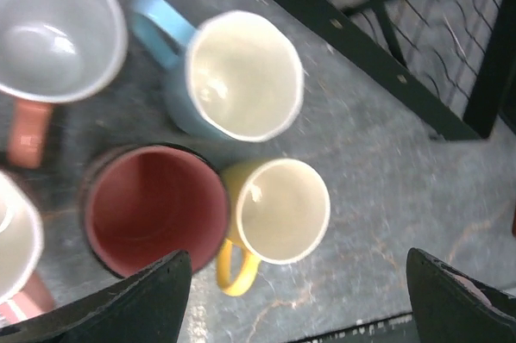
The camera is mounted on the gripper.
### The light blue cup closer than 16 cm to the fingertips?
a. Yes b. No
b. No

